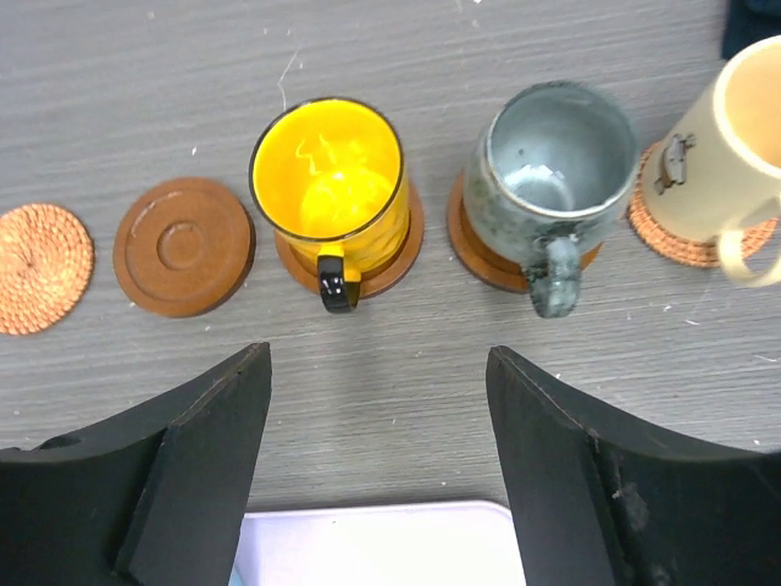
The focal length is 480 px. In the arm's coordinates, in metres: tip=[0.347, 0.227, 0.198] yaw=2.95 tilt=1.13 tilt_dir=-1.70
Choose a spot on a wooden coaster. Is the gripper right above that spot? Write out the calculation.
Wooden coaster: pixel (46, 256)
Going straight down, the gripper lands at: (417, 392)
Error right in the picture ≈ -0.290 m
Error up in the picture ≈ 0.106 m
Picture right, in the arm's axes = (cos(yaw), sin(yaw)) = (cos(2.95), sin(2.95)) = (-0.982, 0.190)
Picture up, in the arm's axes = (-sin(yaw), cos(yaw)) = (-0.190, -0.982)
Move = error right × picture right + error up × picture up = -0.290 × (-0.982, 0.190) + 0.106 × (-0.190, -0.982) = (0.265, -0.159) m
Target = tip + move = (0.347, 0.227) + (0.265, -0.159) = (0.612, 0.068) m
Length of the move = √(0.265² + (-0.159)²) = 0.309 m
Lined up (within 0.02 m)? 0.309 ≥ 0.02, so no
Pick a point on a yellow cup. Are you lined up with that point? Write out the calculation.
Yellow cup: pixel (330, 183)
Going straight down, the gripper lands at: (417, 392)
Error right in the picture ≈ -0.059 m
Error up in the picture ≈ 0.145 m
Picture right, in the arm's axes = (cos(yaw), sin(yaw)) = (cos(2.95), sin(2.95)) = (-0.982, 0.190)
Picture up, in the arm's axes = (-sin(yaw), cos(yaw)) = (-0.190, -0.982)
Move = error right × picture right + error up × picture up = -0.059 × (-0.982, 0.190) + 0.145 × (-0.190, -0.982) = (0.030, -0.154) m
Target = tip + move = (0.347, 0.227) + (0.030, -0.154) = (0.377, 0.073) m
Length of the move = √(0.030² + (-0.154)²) = 0.157 m
Lined up (within 0.02 m)? 0.157 ≥ 0.02, so no
